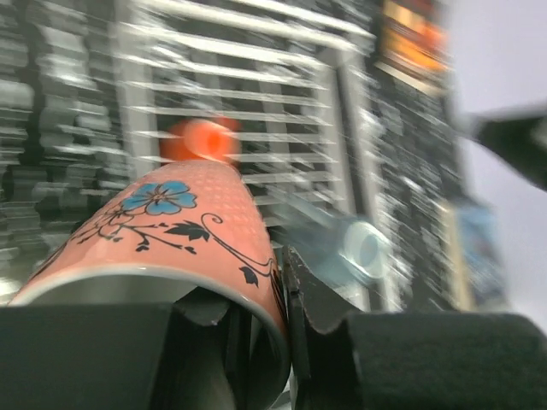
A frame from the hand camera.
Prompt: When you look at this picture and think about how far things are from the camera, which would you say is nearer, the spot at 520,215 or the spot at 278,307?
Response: spot at 278,307

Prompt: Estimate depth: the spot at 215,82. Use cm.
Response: 43.6

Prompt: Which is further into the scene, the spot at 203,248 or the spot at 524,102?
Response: spot at 524,102

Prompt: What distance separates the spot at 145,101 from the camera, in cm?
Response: 38.8

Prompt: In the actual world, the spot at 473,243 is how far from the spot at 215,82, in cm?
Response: 56.7

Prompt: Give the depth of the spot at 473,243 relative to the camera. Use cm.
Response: 65.1

